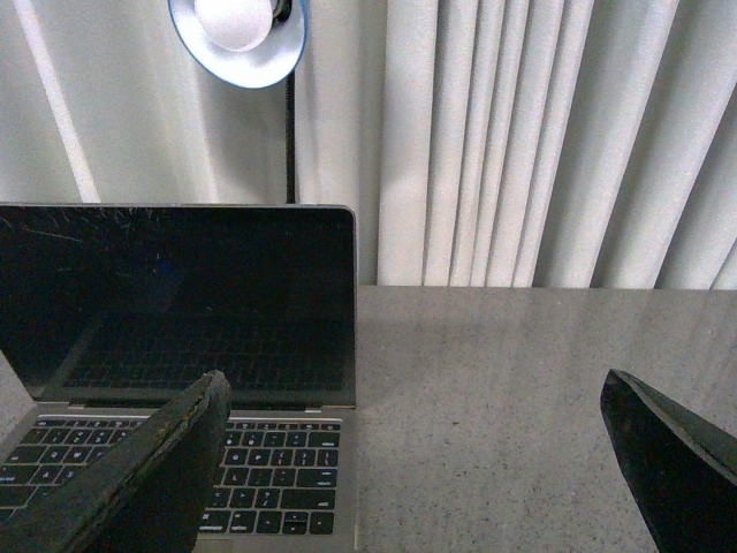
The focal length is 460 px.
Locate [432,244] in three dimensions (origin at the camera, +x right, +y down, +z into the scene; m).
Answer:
(0.083, -0.049, 0.604)

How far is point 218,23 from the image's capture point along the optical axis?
35.2cm

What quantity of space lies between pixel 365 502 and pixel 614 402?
0.979 feet

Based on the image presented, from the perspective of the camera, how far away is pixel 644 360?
506mm

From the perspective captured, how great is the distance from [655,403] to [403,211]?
50.1 centimetres

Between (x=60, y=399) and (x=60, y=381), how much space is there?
0.097 ft

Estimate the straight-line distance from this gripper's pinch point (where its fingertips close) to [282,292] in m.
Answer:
0.257

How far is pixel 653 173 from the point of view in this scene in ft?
1.852

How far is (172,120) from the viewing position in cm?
57.9

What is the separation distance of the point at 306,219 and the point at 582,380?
345mm

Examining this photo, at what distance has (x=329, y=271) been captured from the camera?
33.6 centimetres

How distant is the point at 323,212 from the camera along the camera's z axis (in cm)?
30.6

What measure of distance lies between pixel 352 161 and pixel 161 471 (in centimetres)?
51.2

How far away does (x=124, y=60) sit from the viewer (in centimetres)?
51.9

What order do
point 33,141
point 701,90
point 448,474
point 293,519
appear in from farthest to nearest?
point 33,141
point 701,90
point 448,474
point 293,519

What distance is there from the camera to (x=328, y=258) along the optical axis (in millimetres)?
330

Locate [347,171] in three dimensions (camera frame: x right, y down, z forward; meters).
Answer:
(-0.027, -0.134, 0.555)

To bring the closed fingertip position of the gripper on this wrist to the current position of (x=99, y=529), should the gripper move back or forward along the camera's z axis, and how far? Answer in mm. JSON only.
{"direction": "back", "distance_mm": 40}

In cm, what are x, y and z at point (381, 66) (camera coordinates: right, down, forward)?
(1.4, -24.6, 52.1)

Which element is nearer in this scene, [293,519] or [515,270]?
[293,519]

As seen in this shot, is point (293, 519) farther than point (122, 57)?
No

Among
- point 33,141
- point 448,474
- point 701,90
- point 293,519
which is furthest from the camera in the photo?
point 33,141

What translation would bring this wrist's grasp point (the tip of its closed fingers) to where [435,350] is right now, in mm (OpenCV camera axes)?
(67, 55, 417)

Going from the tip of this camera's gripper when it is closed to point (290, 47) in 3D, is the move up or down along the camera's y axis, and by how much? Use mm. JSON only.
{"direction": "up", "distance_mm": 219}

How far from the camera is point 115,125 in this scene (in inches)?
21.27

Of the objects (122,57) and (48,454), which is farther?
(122,57)

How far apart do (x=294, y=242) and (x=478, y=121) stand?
29.3 cm
